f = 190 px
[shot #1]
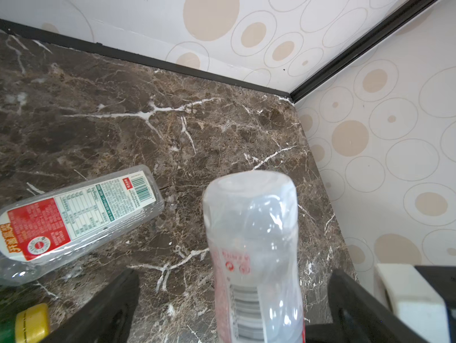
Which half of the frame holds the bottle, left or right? Left
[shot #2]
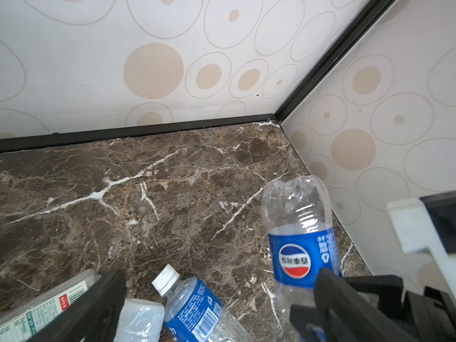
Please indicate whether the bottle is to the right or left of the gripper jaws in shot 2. Right
